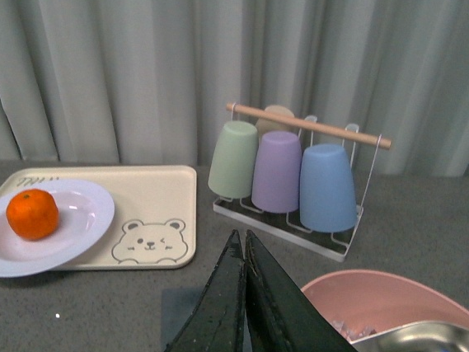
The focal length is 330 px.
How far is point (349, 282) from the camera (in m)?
0.33
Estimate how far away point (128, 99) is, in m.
0.66
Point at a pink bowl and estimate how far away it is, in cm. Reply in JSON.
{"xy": [379, 300], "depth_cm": 33.9}
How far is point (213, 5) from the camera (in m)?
0.58
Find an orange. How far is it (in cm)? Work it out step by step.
Position in the image: (33, 213)
Edge pixels: (23, 190), (41, 237)
Apparent size = √((41 - 23)² + (237 - 190)²) = 50 px
Real size ≈ 7.8 cm
Distance = focal length · real size / apparent size = 330 · 7.8 / 50 = 51.5 cm
